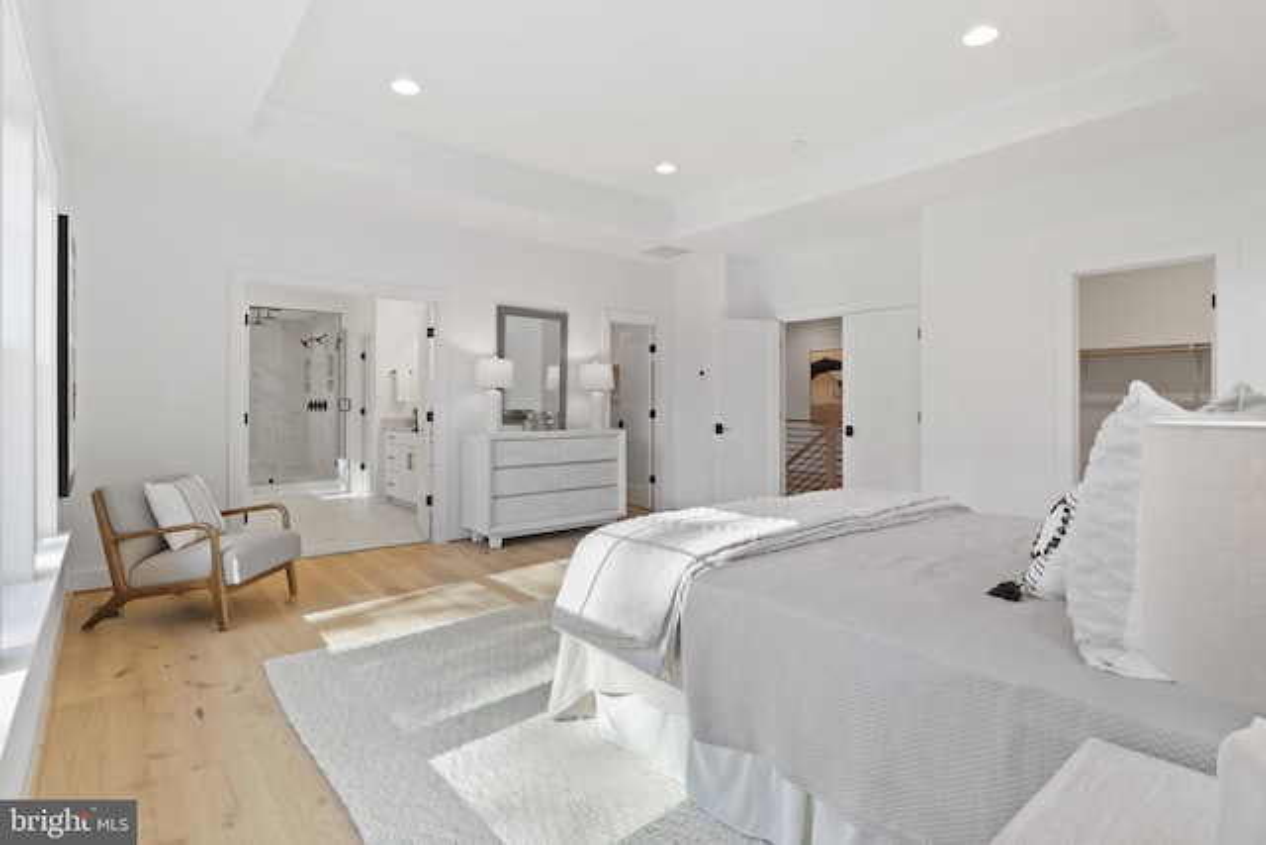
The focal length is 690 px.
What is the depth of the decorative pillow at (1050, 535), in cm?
163.9
